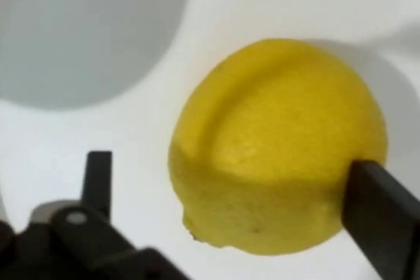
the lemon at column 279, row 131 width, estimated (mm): 59
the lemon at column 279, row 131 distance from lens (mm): 172
